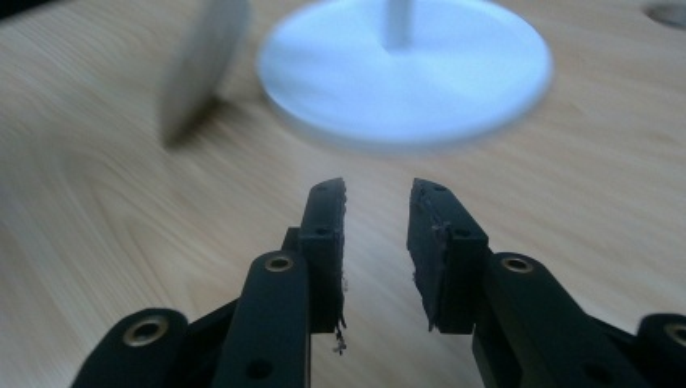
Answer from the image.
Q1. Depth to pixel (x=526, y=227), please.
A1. 16.9 centimetres

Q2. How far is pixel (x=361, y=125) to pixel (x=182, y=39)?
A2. 22.3 centimetres

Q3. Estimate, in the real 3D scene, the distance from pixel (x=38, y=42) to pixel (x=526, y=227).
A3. 45.8 centimetres

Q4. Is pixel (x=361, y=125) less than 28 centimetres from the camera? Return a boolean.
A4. true

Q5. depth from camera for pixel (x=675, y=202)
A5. 17.1 centimetres

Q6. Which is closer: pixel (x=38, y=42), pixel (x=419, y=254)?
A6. pixel (x=419, y=254)

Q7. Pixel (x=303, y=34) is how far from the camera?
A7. 28.8 centimetres

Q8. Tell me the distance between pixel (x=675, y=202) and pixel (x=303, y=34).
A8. 26.4 centimetres

